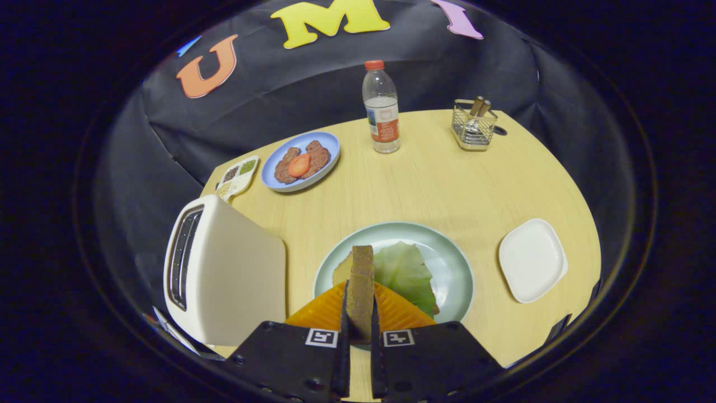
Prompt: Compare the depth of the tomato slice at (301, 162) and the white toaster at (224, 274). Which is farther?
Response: The tomato slice, by depth.

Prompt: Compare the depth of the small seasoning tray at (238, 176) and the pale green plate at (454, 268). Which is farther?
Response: The small seasoning tray, by depth.

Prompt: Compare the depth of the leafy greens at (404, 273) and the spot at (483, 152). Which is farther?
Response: The spot at (483, 152), by depth.

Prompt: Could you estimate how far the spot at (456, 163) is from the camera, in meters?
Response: Approximately 0.336 m.

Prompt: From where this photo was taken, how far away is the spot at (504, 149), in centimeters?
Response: About 33.6 cm from the camera.

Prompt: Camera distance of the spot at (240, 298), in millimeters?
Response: Maybe 128 mm.

